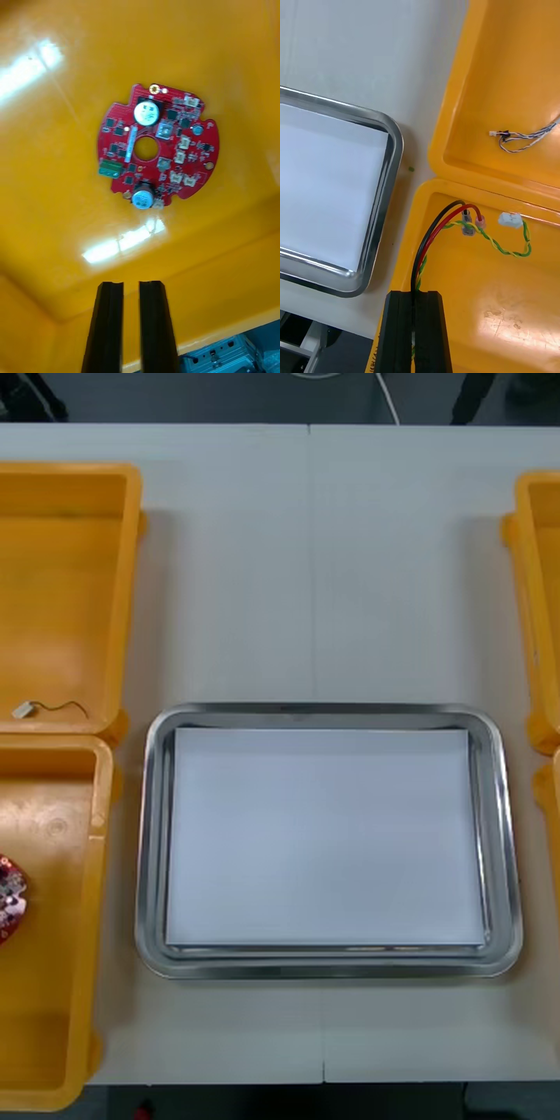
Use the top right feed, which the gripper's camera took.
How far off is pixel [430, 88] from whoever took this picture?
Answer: Pixel [430, 88] sits about 288 mm away.
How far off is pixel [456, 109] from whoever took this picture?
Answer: Pixel [456, 109] sits about 227 mm away.
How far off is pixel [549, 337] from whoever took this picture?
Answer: Pixel [549, 337] sits about 330 mm away.
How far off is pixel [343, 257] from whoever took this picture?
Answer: Pixel [343, 257] sits about 340 mm away.
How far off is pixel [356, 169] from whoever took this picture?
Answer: Pixel [356, 169] sits about 313 mm away.
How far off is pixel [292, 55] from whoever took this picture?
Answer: Pixel [292, 55] sits about 297 mm away.
